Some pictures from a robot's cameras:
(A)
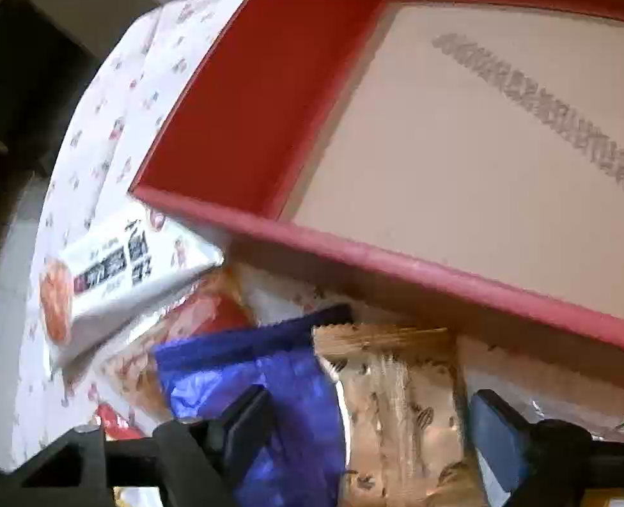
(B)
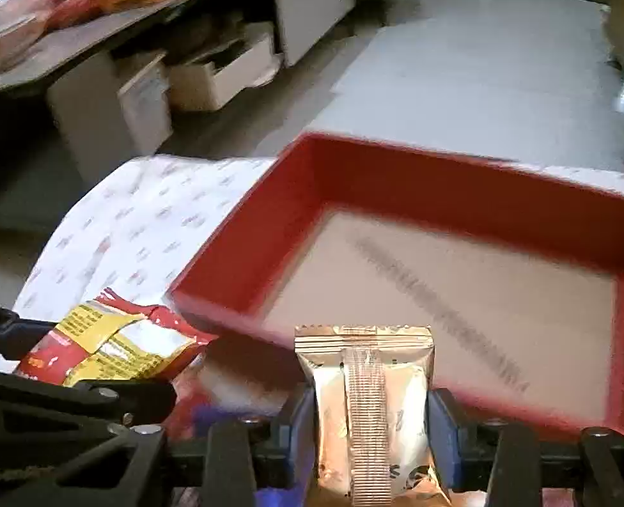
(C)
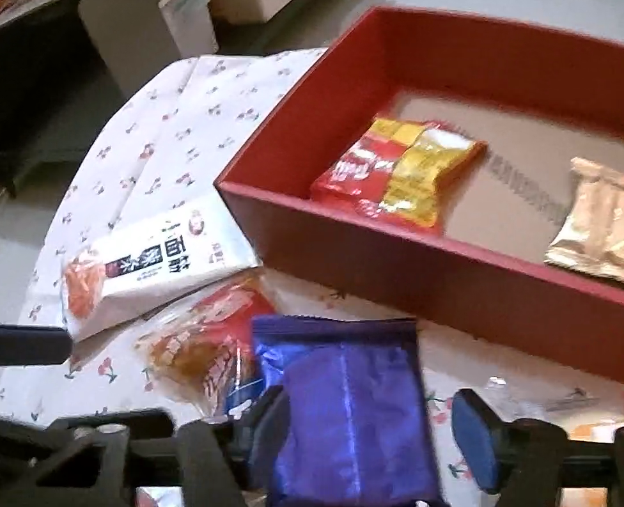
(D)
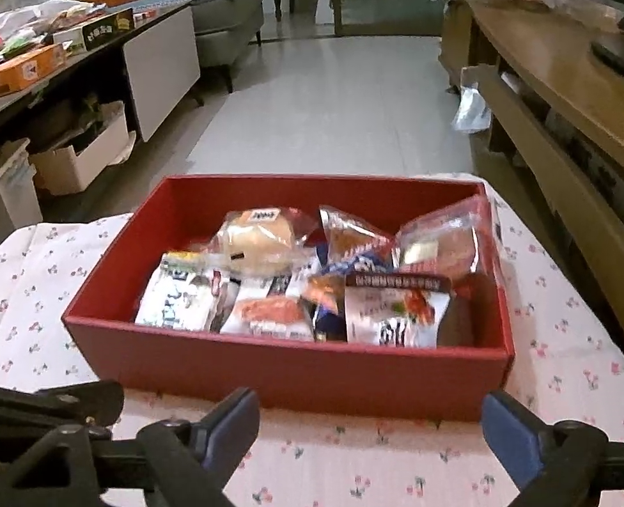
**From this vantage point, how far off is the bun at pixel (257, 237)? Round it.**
Approximately 14in.

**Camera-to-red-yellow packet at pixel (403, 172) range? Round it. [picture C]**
The depth is 10in.

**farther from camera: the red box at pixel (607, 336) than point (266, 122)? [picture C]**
No.

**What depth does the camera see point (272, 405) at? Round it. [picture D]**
Depth: 12in.

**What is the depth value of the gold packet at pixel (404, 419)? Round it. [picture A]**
Depth: 5in.

